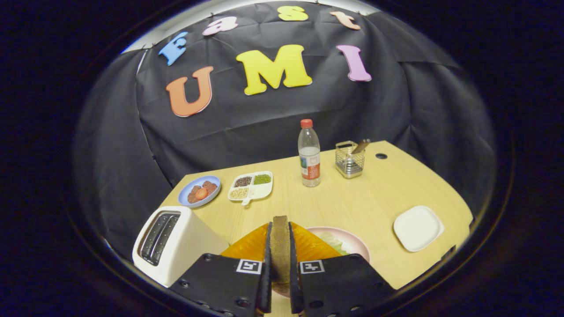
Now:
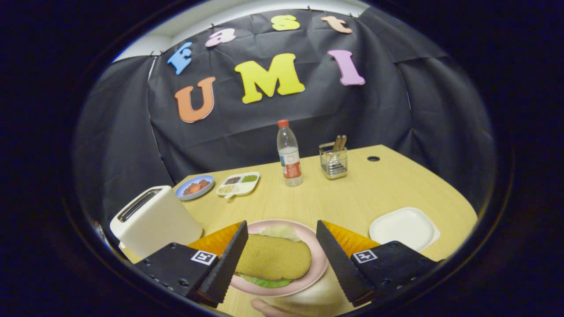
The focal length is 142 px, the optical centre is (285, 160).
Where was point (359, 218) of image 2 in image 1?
[382, 217]
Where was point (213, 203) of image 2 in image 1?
[228, 210]
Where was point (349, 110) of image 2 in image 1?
[355, 106]
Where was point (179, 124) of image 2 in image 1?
[171, 118]
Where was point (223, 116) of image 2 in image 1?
[222, 108]
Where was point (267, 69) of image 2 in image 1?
[272, 60]
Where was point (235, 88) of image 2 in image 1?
[237, 79]
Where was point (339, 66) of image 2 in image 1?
[348, 61]
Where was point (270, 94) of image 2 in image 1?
[276, 86]
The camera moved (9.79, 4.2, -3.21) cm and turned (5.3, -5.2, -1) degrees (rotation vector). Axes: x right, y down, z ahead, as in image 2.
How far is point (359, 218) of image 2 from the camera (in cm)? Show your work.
Same point in image 1: (382, 217)
Lens distortion: too large to triangulate
Depth by eye: about 25.9 cm
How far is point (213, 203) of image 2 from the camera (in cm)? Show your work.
Same point in image 1: (228, 210)
Lens distortion: too large to triangulate
Depth by eye: about 41.3 cm
